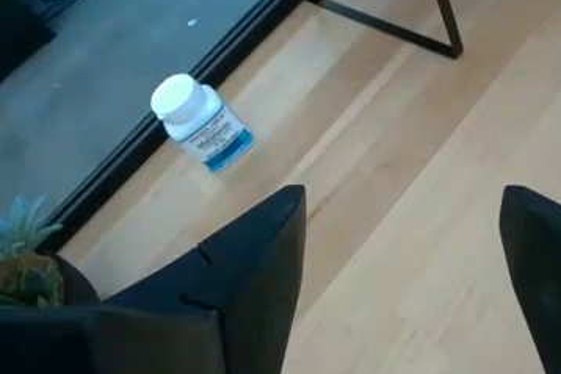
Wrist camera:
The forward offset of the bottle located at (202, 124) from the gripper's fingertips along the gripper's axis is 28.6 centimetres.
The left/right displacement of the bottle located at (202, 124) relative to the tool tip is 13.4 centimetres left.
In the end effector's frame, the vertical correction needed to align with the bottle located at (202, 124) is 8.0 centimetres down.
